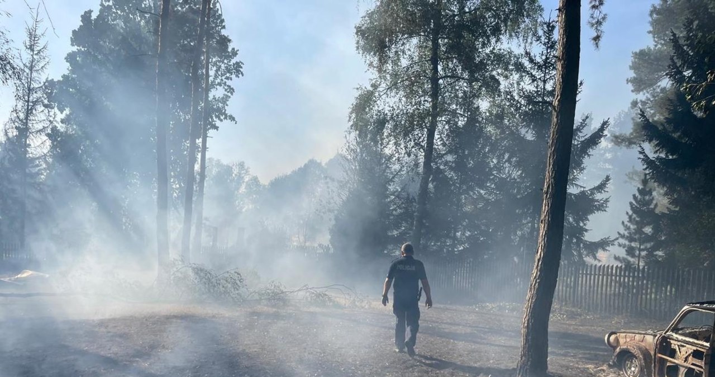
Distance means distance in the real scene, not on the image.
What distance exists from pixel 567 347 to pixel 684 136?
8932 millimetres

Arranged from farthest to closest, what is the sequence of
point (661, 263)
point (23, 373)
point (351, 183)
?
point (351, 183) → point (661, 263) → point (23, 373)

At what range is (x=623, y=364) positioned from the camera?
296 inches

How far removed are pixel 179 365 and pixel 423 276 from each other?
4.33 metres

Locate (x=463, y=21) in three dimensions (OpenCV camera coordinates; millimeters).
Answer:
(4082, -6396, 18188)

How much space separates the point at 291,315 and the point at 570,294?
928 cm

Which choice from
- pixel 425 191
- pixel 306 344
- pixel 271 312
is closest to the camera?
pixel 306 344

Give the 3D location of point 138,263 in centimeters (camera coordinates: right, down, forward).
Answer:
(-1336, 454, 2889)

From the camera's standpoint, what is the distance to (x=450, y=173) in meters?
23.5

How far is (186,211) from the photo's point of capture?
19.9 m

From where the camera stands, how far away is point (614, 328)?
508 inches

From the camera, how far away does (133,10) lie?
102ft

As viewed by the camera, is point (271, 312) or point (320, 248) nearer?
point (271, 312)

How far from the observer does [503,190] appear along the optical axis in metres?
21.0

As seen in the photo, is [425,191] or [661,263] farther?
[425,191]

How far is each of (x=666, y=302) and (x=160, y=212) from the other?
641 inches

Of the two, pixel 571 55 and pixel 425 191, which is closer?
pixel 571 55

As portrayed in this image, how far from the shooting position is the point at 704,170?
13.9 metres

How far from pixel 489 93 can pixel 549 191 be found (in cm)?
1210

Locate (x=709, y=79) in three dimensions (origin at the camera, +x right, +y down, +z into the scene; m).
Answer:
(6.63, -2.05, 8.94)

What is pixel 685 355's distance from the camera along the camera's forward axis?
6.37 metres

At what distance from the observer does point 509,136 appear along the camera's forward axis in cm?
1988

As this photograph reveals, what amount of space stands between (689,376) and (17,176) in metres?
39.6
